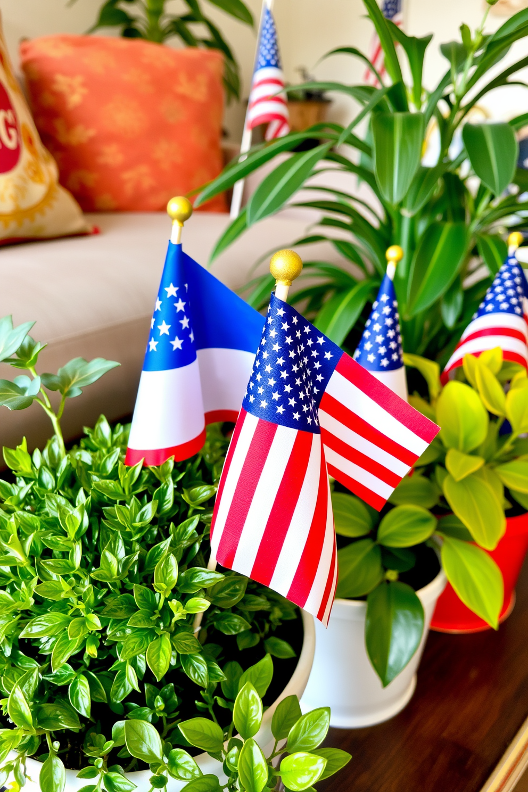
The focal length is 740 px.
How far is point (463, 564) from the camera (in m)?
0.663
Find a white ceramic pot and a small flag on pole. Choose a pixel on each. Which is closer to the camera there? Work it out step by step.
White ceramic pot: at (355, 666), depth: about 68.5 cm
Small flag on pole: at (300, 457), depth: about 48.0 cm
Comparison: 48.0 < 68.5
Closer: small flag on pole
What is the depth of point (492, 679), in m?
0.799
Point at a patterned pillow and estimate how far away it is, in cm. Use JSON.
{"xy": [128, 117], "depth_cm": 136.3}
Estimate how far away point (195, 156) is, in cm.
148.1
